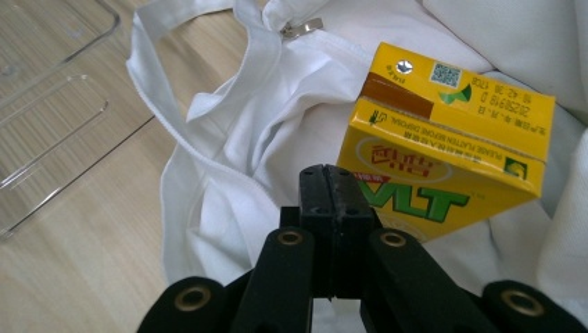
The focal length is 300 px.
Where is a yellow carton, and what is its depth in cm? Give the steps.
Position in the image: (444, 154)
Endpoints: (350, 124), (540, 185)
Span in pixels = √((540 − 350)² + (185 − 124)²) = 200 px
Actual span ≈ 6.0 cm
Distance = focal length × actual span / span in pixels = 300 × 6.0 / 200 = 9.0 cm
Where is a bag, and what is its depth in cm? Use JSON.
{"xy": [260, 129], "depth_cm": 19.3}
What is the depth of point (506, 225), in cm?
17.6
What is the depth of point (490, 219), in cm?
18.1
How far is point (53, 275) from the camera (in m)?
0.189
